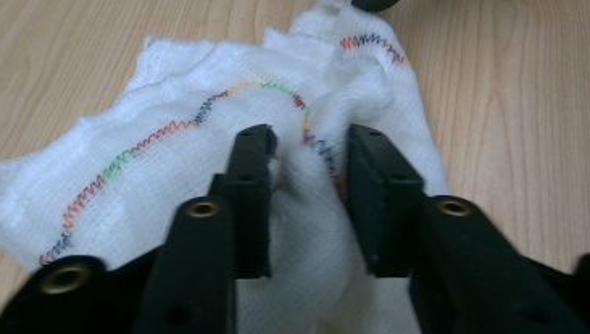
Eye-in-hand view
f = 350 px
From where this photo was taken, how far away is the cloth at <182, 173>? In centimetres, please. Approx. 10cm.
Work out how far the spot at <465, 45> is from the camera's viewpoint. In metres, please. Approx. 0.16m.
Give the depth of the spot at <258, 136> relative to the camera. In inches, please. Approx. 4in.
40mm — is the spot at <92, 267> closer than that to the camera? No.
